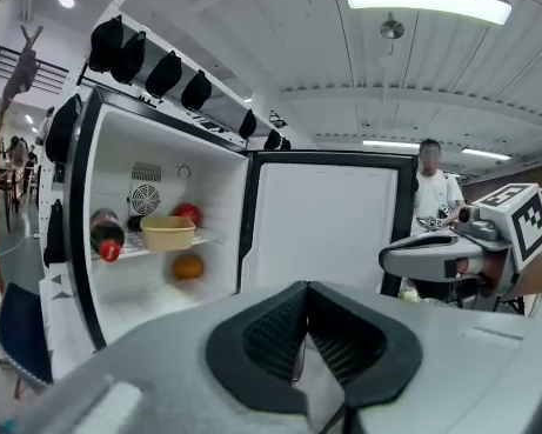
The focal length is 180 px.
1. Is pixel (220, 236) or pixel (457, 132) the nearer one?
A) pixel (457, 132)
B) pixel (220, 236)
B) pixel (220, 236)
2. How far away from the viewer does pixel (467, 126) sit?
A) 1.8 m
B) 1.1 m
A) 1.8 m
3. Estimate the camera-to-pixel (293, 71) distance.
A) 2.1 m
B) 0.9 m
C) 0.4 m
A) 2.1 m
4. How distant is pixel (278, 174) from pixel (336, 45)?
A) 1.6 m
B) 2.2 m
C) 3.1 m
B) 2.2 m
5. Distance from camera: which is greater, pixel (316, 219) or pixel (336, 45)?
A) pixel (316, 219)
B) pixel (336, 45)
B) pixel (336, 45)
